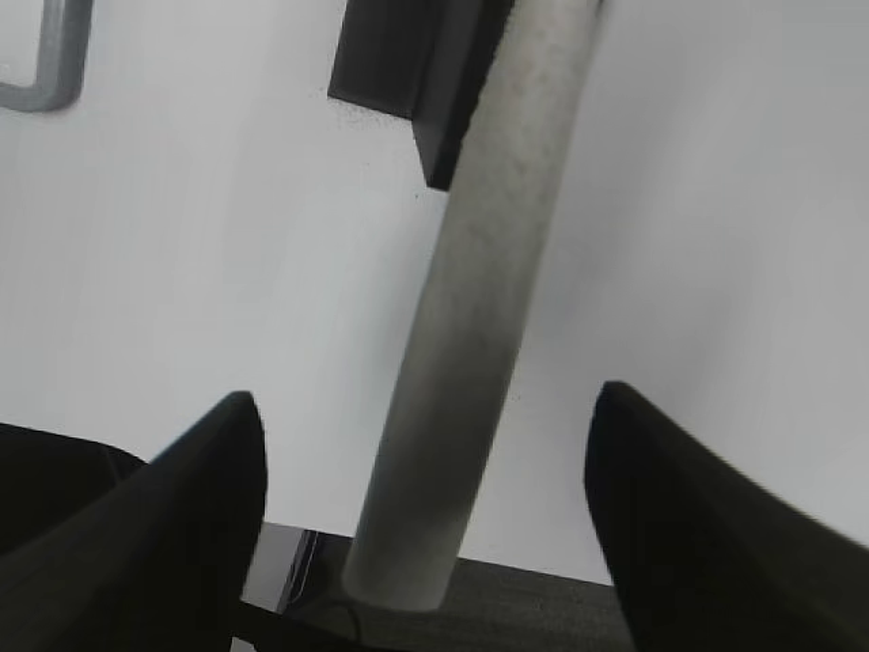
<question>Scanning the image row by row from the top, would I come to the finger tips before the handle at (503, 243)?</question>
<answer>no</answer>
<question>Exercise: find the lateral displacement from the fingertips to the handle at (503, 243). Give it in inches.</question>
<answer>right by 0.5</answer>
